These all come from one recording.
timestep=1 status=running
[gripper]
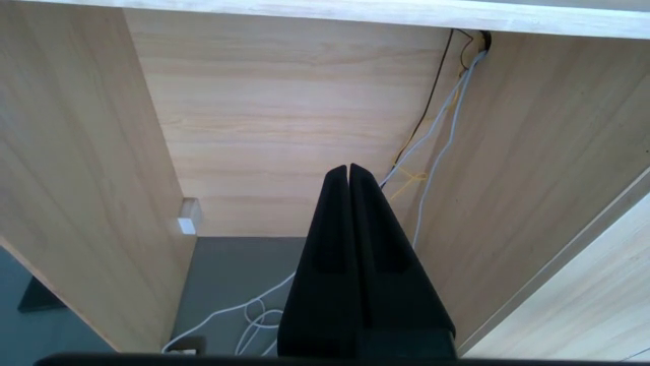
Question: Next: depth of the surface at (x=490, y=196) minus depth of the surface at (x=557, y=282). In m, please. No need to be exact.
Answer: 0.14 m

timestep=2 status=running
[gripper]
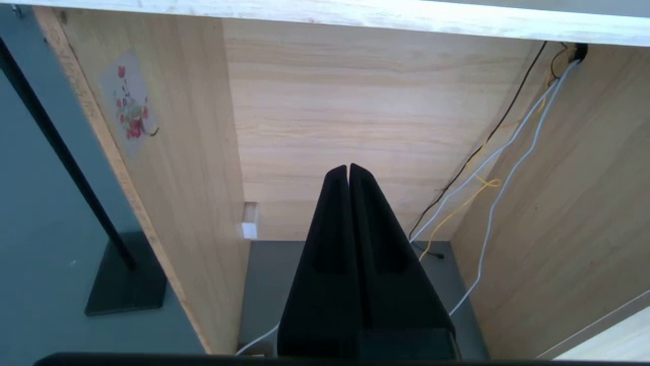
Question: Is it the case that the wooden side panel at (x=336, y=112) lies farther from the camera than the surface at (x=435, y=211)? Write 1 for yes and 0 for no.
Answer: 0

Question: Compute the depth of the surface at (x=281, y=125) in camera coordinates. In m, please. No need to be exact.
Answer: 0.86 m

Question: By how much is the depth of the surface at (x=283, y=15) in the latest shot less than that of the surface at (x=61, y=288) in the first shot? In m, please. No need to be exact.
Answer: 0.33 m

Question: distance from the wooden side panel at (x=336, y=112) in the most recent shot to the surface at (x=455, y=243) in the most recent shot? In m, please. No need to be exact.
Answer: 0.68 m

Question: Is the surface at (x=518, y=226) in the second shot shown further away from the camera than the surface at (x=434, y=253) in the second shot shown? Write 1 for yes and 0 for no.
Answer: 0

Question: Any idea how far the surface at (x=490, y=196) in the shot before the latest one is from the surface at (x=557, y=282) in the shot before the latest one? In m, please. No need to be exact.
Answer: 0.20 m

